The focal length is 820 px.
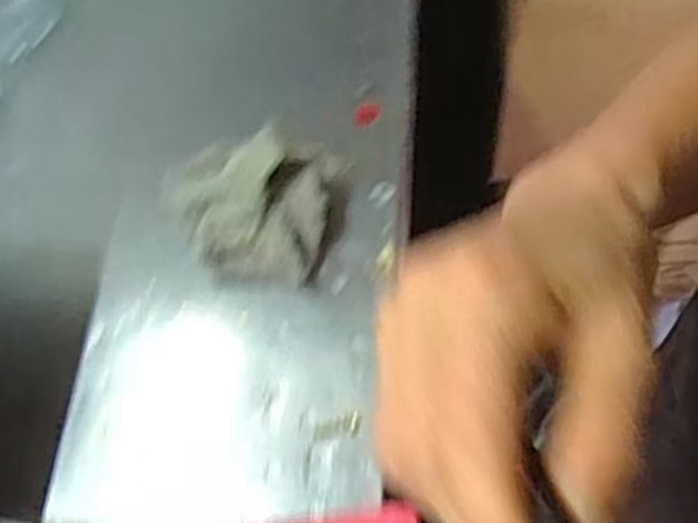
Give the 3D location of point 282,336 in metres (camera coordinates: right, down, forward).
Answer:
(-0.034, 0.038, 0.406)

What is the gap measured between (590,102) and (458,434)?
55.7 centimetres

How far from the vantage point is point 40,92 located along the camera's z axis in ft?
1.61

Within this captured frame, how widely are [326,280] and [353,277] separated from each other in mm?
14

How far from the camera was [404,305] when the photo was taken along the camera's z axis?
0.23 metres

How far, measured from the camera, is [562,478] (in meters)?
0.21

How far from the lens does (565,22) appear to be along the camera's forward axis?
62.8 cm

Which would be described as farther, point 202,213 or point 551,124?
point 551,124

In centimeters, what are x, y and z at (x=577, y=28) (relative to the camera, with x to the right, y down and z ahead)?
(17.0, -17.4, 63.5)

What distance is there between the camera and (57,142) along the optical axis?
19.24 inches

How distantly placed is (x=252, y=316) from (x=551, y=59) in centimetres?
37.2

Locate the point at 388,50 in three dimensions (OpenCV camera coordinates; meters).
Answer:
(0.034, -0.189, 0.747)

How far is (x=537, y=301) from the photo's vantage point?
0.21m

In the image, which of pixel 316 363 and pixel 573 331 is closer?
pixel 573 331

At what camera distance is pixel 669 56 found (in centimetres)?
34.3

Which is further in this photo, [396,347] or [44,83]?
[44,83]

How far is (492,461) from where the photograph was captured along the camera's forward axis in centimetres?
19.9

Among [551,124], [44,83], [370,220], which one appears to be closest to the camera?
[370,220]

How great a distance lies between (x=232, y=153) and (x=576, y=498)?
0.905ft

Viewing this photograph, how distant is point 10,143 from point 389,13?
36.9cm

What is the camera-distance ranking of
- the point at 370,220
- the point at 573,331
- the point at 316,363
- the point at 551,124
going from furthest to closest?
the point at 551,124 > the point at 370,220 > the point at 316,363 > the point at 573,331

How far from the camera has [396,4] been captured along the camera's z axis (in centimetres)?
73.9

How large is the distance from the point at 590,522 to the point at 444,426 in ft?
0.14
